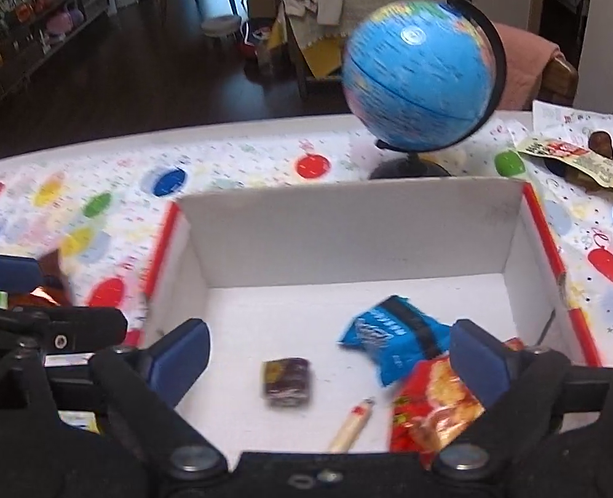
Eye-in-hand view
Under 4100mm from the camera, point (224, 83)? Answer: Yes
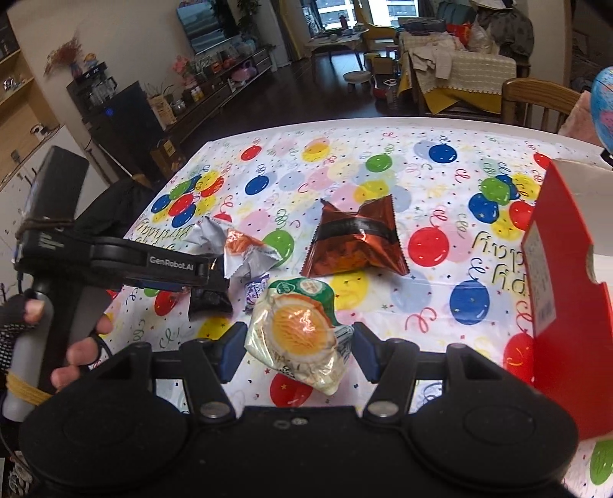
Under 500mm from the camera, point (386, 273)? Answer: Yes
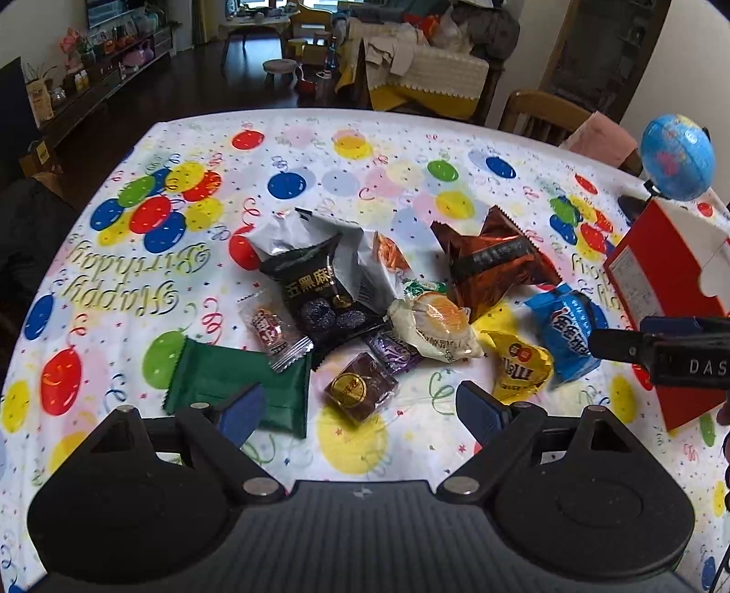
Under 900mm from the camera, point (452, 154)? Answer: Yes
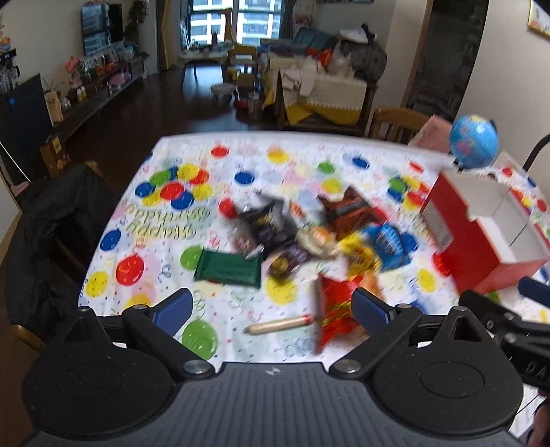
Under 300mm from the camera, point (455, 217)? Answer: No
